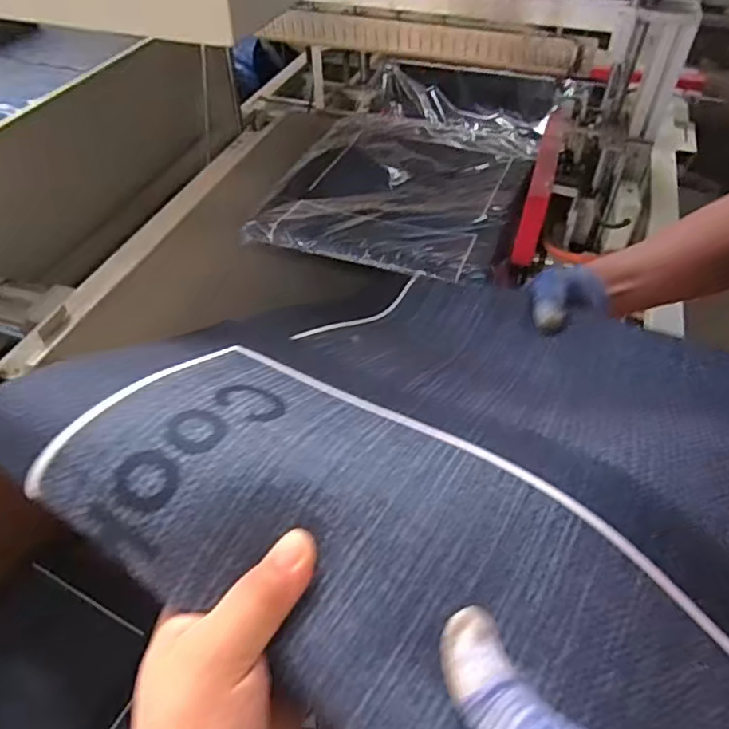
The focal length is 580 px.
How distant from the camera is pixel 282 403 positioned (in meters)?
0.31

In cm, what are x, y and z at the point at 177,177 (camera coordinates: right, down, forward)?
(-48.7, -48.7, 151.2)

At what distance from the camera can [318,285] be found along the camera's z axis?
3.395ft

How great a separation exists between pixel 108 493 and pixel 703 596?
0.960 ft

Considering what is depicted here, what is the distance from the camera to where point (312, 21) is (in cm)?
128.6

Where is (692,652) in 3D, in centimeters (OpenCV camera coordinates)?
(15.7, 13.7, 27.7)

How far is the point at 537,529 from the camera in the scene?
0.28m

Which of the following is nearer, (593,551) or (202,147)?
(593,551)

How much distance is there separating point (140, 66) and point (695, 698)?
1525 millimetres

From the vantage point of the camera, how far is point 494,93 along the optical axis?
1.44 metres

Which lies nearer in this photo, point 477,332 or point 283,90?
point 477,332

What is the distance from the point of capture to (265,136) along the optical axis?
49.92 inches

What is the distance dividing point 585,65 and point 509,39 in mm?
165

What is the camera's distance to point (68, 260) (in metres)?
1.42

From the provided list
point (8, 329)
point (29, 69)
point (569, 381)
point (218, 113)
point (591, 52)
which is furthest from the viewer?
point (29, 69)

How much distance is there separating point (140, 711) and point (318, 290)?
33.65 inches

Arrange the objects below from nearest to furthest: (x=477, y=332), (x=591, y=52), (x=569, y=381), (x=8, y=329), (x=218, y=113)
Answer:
1. (x=569, y=381)
2. (x=477, y=332)
3. (x=8, y=329)
4. (x=591, y=52)
5. (x=218, y=113)

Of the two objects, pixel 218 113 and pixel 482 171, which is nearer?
pixel 482 171

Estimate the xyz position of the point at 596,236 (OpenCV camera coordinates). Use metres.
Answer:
(0.377, -0.208, 0.945)

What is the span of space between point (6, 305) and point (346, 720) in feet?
3.36

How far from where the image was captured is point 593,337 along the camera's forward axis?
51.4cm

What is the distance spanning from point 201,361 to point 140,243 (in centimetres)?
80.6

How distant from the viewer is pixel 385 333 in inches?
18.80
